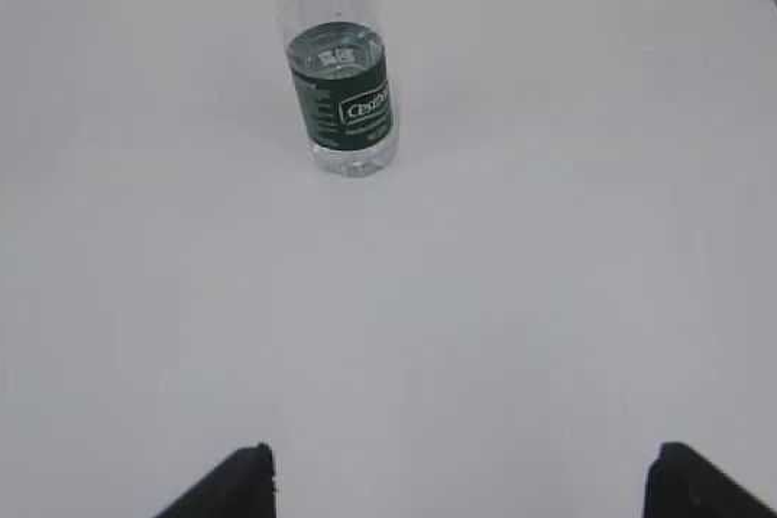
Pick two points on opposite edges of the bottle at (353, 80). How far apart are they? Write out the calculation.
True size ≈ 5.7 cm
Edge pixels: (295, 93), (386, 74)
Size in pixels = √((386 − 295)² + (93 − 74)²) = 93 px
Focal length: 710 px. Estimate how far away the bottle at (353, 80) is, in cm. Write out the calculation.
Distance from the camera = focal length × true size ÷ size in pixels = 710 × 5.7 ÷ 93 = 43.5 cm
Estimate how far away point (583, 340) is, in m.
0.391
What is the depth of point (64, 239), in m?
0.458
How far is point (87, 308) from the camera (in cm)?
42.4
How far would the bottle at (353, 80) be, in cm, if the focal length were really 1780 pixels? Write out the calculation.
Distance from the camera = focal length × true size ÷ size in pixels = 1780 × 5.7 ÷ 93 = 109.1 cm
